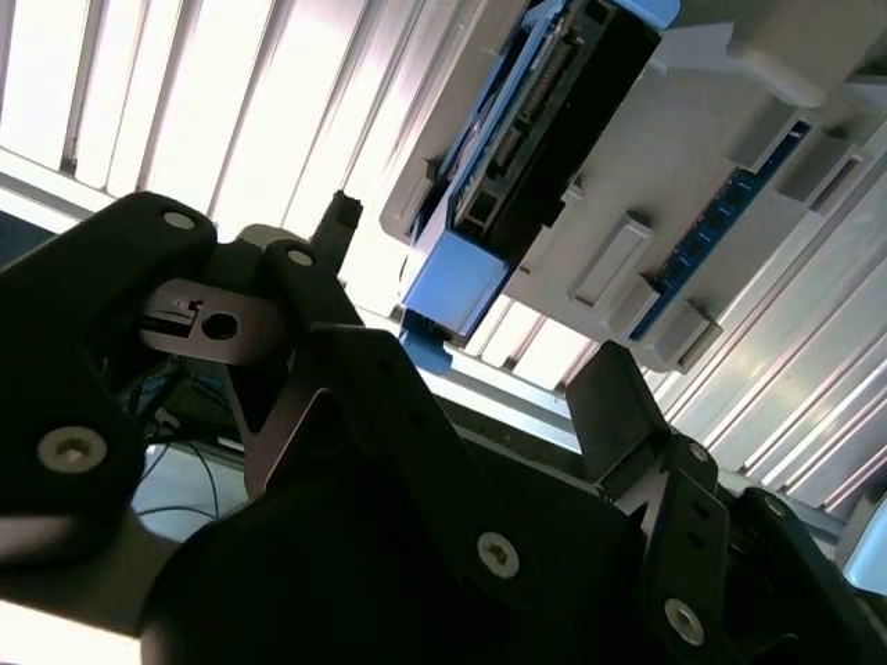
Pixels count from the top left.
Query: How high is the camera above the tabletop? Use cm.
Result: Approx. 30 cm.
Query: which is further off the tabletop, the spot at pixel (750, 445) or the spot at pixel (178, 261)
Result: The spot at pixel (178, 261).
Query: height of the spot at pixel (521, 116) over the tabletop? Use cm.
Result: Approx. 15 cm.
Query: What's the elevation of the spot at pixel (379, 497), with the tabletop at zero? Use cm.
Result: Approx. 25 cm.
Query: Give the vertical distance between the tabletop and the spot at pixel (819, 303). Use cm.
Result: Approx. 0 cm.
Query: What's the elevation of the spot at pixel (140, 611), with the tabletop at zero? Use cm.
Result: Approx. 27 cm.
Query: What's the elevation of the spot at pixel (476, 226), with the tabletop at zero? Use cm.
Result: Approx. 15 cm.
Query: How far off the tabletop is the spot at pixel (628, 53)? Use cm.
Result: Approx. 15 cm.
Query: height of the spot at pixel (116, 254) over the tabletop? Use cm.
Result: Approx. 22 cm.
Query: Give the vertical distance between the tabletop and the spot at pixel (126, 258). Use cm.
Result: Approx. 22 cm.
